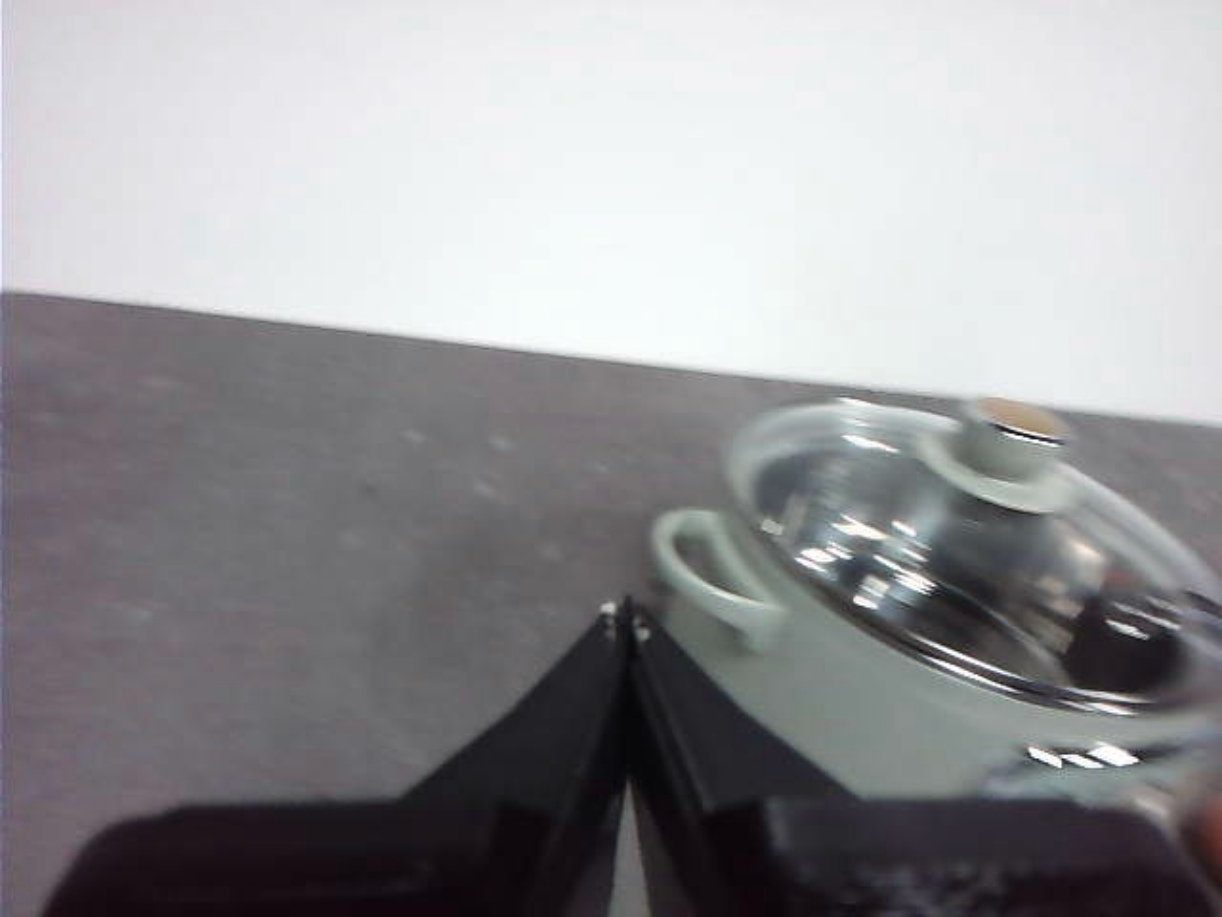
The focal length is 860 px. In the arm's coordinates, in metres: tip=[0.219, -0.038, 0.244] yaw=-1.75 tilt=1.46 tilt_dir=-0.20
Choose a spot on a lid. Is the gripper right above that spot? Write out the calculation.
Lid: at (948, 533)
Where the gripper would land: below the image
Gap right in the image ≈ 0.183 m
Gap up in the image ≈ 0.254 m
Image right, in the arm's axes = (cos(yaw), sin(yaw)) = (cos(-1.75), sin(-1.75)) = (-0.178, -0.984)
Image up, in the arm's axes = (-sin(yaw), cos(yaw)) = (0.984, -0.178)
Move = gap right × image right + gap up × image up = 0.183 × (-0.178, -0.984) + 0.254 × (0.984, -0.178) = (0.217, -0.225) m
Target = tip + move = (0.219, -0.038) + (0.217, -0.225) = (0.436, -0.263) m
Distance to move = √(0.217² + (-0.225)²) = 0.313 m
Lined up (within 0.02 m)? 0.313 ≥ 0.02, so no
